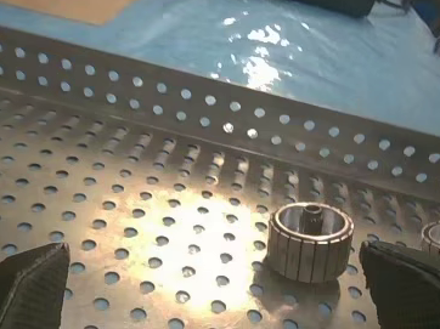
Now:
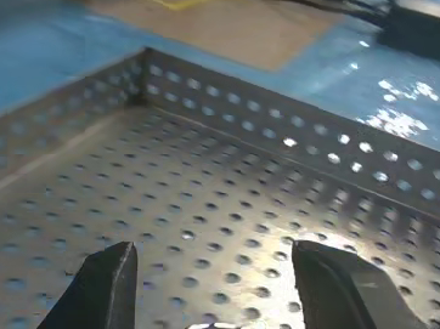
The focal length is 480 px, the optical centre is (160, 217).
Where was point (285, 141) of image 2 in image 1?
[106, 98]
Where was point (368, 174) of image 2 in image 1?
[193, 121]
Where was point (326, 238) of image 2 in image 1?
[151, 196]
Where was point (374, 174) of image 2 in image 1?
[199, 120]
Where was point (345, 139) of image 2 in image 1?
[165, 88]
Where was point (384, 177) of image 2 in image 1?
[209, 123]
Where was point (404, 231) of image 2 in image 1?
[230, 174]
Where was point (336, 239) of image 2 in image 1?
[160, 196]
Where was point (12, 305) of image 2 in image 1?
out of view
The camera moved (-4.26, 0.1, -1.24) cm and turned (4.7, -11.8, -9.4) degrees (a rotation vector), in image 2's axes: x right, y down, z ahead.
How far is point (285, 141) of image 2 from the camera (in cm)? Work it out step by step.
In image 1: (106, 98)
Lens distortion: small
Without the rotation = (106, 98) rotated by (-4.7, 11.8, 9.4) degrees = (222, 140)
Parallax in x = 222 − 285 = -63 px
Pixels from centre = 222 − 160 = 62 px
Depth = (focal length × move right − pixels from centre × move ahead) ÷ parallax = (480 × (-4.26) − 62 × (-1.24)) ÷ (-63) = (-2044.8 − (-76.88)) ÷ (-63) = -1967.92 ÷ (-63) = 31.2 cm
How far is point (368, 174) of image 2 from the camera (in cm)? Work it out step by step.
In image 1: (193, 121)
Lens distortion: small
Without the rotation = (193, 121) rotated by (-4.7, 11.8, 9.4) degrees = (306, 173)
Parallax in x = 306 − 368 = -62 px
Pixels from centre = 306 − 160 = 146 px
Depth = (focal length × move right − pixels from centre × move ahead) ÷ parallax = (480 × (-4.26) − 146 × (-1.24)) ÷ (-62) = (-2044.8 − (-181.04)) ÷ (-62) = -1863.76 ÷ (-62) = 30.1 cm
